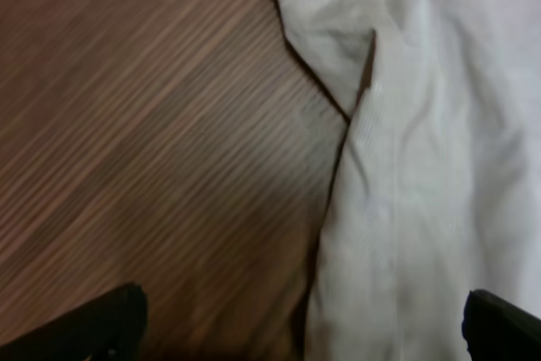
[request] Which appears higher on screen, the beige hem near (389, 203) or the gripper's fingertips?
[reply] The beige hem near (389, 203)
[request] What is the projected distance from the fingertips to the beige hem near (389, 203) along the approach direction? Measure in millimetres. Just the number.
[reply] 76
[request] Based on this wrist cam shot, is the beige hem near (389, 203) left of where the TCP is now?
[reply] No
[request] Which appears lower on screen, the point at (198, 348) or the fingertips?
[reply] The point at (198, 348)
